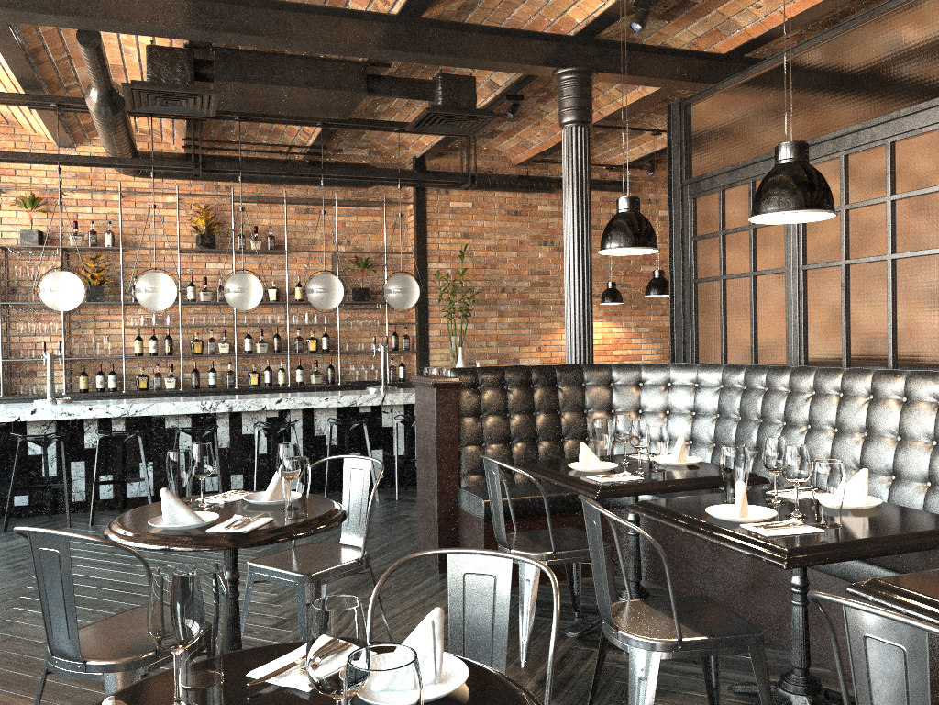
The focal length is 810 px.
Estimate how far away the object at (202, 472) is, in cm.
310.3
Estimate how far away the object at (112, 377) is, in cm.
859.3
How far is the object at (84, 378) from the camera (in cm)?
849.9
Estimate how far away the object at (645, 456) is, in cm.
417.3
